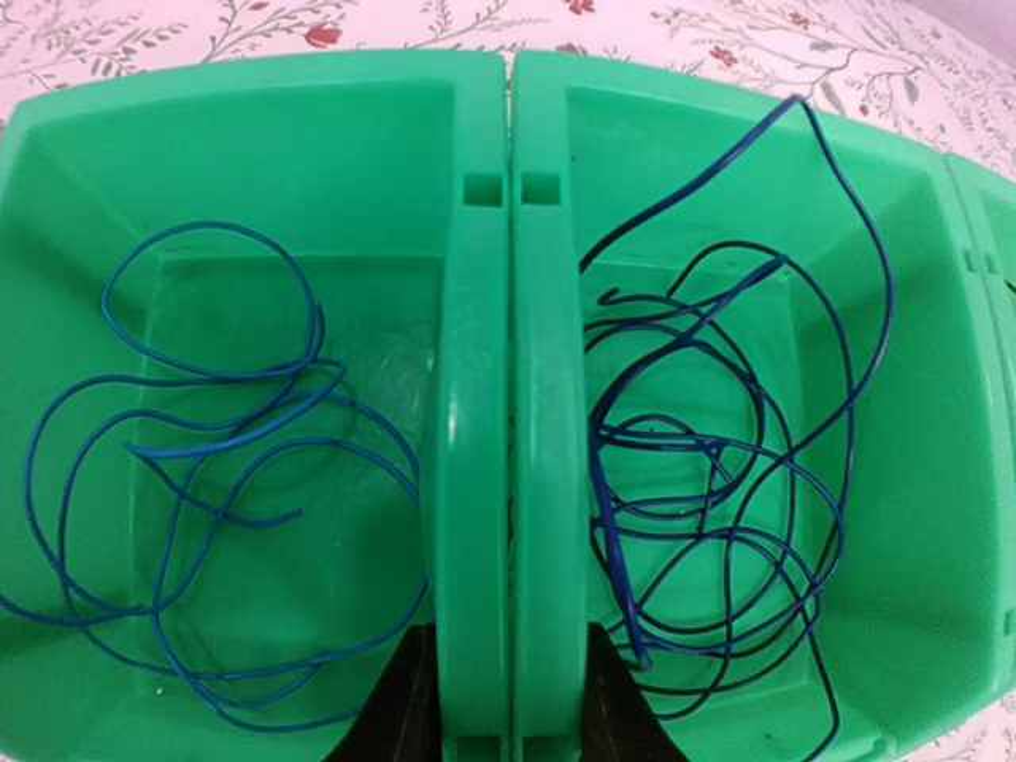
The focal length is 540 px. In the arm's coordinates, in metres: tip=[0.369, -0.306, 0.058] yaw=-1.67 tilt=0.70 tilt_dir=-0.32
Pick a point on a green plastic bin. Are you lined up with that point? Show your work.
Green plastic bin: at (361, 159)
Going straight down, the gripper lands at: (504, 647)
Offset right in the image ≈ -0.031 m
Offset up in the image ≈ 0.102 m
Image right, in the arm's axes = (cos(yaw), sin(yaw)) = (cos(-1.67), sin(-1.67)) = (-0.099, -0.995)
Image up, in the arm's axes = (-sin(yaw), cos(yaw)) = (0.995, -0.099)
Move = offset right × image right + offset up × image up = -0.031 × (-0.099, -0.995) + 0.102 × (0.995, -0.099) = (0.105, 0.021) m
New position = tip + move = (0.369, -0.306) + (0.105, 0.021) = (0.474, -0.285) m
Distance to move = √(0.105² + 0.021²) = 0.107 m
Lined up (within 0.02 m)? 0.107 ≥ 0.02, so no
